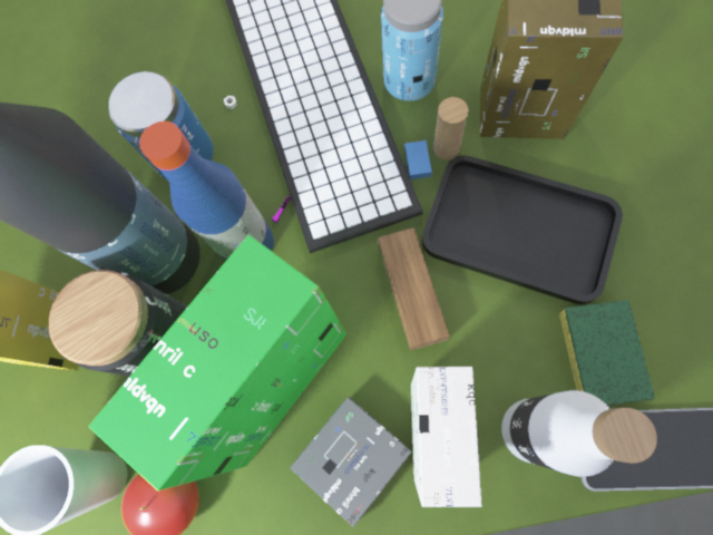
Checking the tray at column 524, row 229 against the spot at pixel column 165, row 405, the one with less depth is the spot at pixel column 165, row 405.
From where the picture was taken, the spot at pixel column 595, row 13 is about 18.1 inches away.
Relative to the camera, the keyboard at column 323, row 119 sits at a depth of 24.6 inches.
